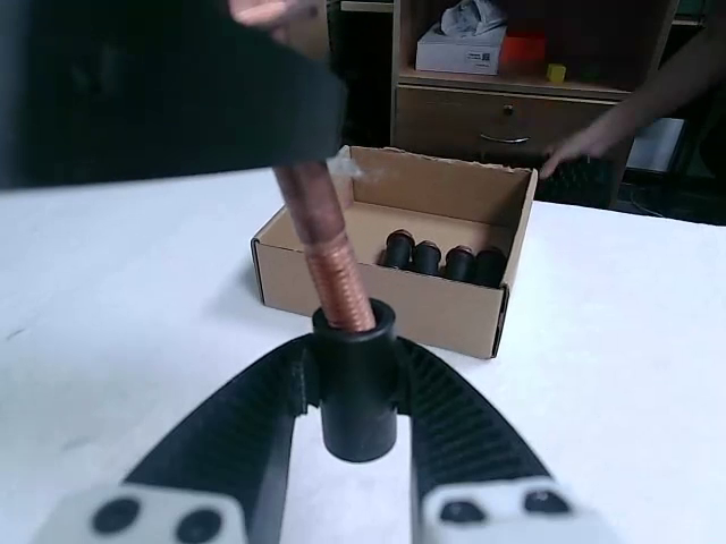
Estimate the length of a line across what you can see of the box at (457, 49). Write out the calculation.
Physical size ≈ 18.0 cm
Opposite edges: (418, 49), (499, 50)
Size in pixels = sqrt((499 - 418)^2 + (50 - 49)^2) = 81 px
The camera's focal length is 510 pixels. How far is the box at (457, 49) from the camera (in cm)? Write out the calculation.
Depth = focal length * physical size / size in pixels = 510 * 18.0 / 81 = 113.3 cm
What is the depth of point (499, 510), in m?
0.076
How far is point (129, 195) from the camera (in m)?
0.467
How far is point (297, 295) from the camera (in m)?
0.310
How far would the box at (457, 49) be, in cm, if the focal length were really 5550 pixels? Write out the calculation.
Depth = focal length * physical size / size in pixels = 5550 * 18.0 / 81 = 1233.3 cm
